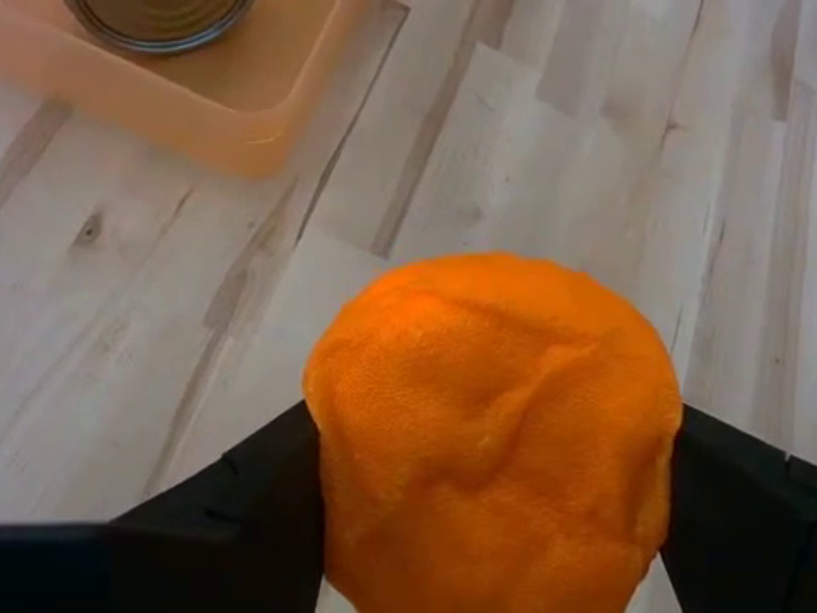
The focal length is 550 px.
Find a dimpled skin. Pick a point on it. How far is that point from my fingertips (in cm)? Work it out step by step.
Where the fingertips would meet: pixel (491, 409), depth: about 11.0 cm
Dimpled skin: pixel (491, 382), depth: about 8.1 cm
Ahead = object depth - fingertip depth = 8.1 - 11.0 = -2.9 cm
Right of the fingertips: about -0.3 cm
Down from the fingertips: about -0.9 cm
Straight-line distance = sqrt(ahead^2 + right^2 + down^2) = sqrt((-2.9)^2 + (-0.3)^2 + (-0.9)^2) = 3.1 cm
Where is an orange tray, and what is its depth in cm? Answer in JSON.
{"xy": [199, 101], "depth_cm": 20.5}
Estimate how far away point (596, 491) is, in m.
0.082
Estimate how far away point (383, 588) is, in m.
0.084
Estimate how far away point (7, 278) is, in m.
0.230
